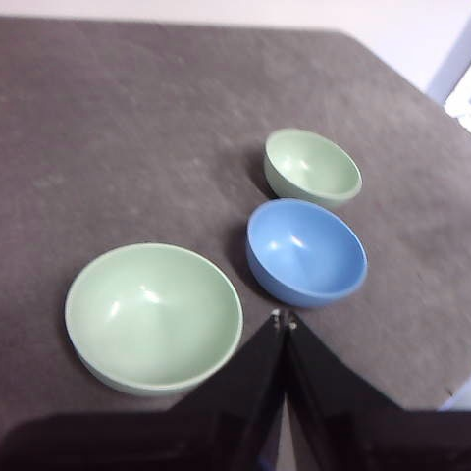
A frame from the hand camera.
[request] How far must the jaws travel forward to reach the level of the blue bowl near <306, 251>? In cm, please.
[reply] 38.5 cm
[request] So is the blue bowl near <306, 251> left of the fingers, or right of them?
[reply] Right
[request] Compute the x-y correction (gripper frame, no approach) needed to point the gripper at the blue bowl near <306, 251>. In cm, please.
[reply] 2.8 cm to the right; 13.5 cm down
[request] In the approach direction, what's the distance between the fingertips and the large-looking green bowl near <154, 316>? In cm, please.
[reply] 24.3 cm
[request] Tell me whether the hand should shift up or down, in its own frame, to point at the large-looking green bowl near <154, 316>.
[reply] Down
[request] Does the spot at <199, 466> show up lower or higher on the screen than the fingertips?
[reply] Lower
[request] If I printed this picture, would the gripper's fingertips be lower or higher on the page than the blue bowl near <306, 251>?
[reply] Lower
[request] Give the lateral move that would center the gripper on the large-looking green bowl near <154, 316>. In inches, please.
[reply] 4.7 in to the left
